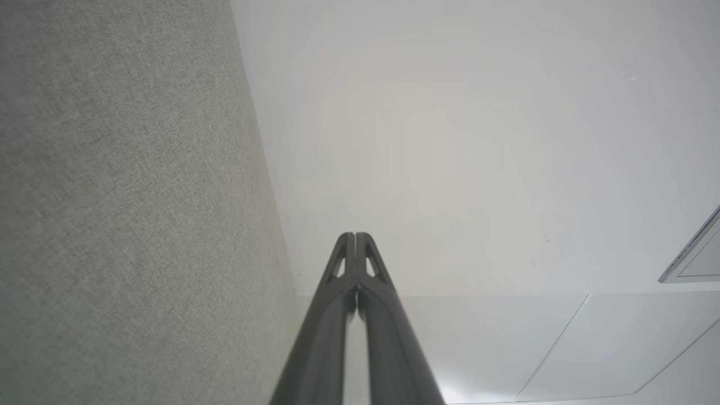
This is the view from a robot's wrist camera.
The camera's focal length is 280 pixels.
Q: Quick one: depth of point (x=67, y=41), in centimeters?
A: Approximately 11.7cm.
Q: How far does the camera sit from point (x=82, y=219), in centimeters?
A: Approximately 12.4cm.
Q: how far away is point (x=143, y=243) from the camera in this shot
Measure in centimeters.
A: Approximately 15.9cm.
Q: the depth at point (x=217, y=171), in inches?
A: Approximately 9.5in.
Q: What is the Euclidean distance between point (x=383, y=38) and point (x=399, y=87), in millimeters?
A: Approximately 75mm.
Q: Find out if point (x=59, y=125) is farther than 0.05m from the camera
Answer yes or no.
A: Yes.
